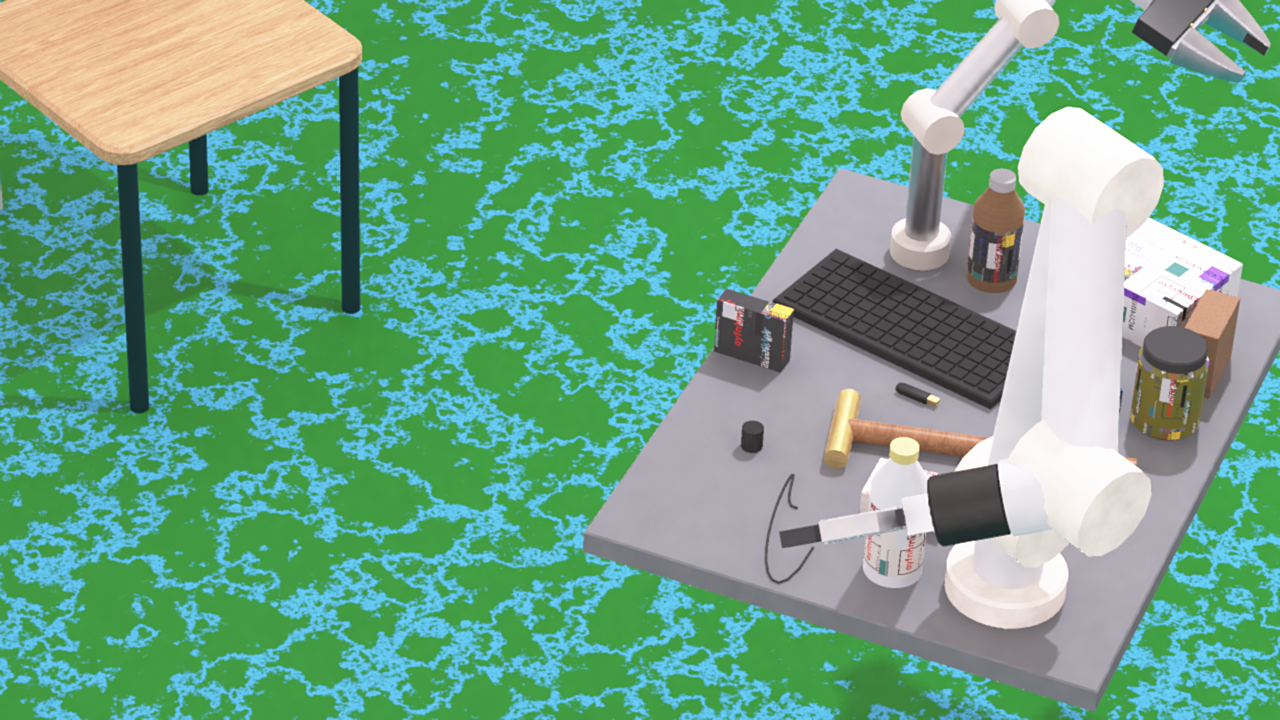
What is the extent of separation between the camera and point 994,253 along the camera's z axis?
461.6cm

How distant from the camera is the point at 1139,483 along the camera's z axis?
3.840 m

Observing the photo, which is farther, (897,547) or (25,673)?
(25,673)

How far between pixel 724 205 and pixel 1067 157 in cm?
224.5

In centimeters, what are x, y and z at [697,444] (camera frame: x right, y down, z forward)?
(6.4, 9.4, 441.0)

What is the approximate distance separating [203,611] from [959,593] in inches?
58.42

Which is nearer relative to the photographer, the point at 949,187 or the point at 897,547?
the point at 897,547

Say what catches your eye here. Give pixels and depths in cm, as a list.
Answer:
- keyboard (904,325): 456.8 cm

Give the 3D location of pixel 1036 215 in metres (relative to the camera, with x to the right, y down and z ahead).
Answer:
(0.612, -0.223, 6.139)

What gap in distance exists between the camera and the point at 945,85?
4566 mm

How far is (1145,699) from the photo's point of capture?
5.278 meters

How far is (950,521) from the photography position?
151.99 inches

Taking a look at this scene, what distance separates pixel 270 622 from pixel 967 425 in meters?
1.263

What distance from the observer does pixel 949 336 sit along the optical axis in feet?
14.942

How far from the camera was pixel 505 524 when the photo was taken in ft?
18.084

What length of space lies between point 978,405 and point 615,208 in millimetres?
1706

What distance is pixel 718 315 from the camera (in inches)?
177.53

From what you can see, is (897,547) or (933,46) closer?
(897,547)
